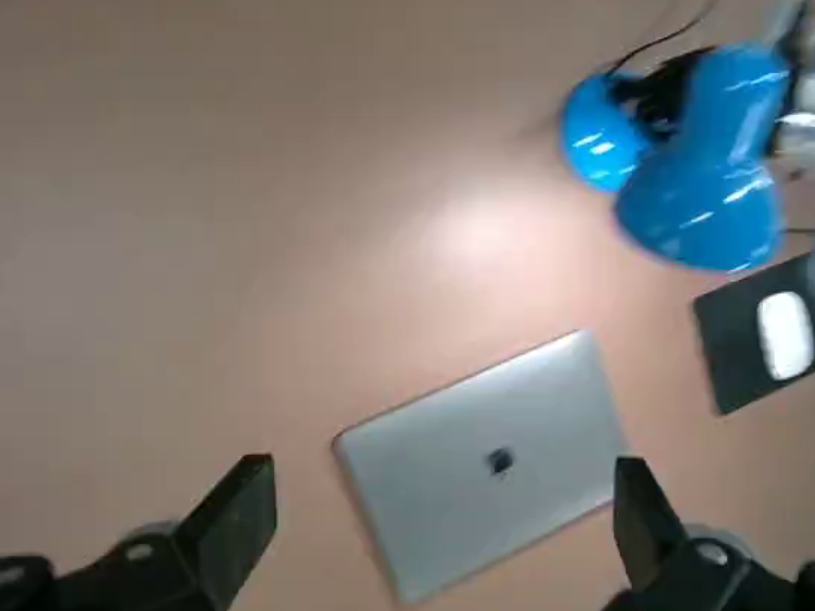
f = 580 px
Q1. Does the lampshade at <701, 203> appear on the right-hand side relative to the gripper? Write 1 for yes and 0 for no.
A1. 1

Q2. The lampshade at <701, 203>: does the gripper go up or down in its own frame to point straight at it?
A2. up

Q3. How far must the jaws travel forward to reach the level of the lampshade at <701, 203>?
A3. ~0.201 m

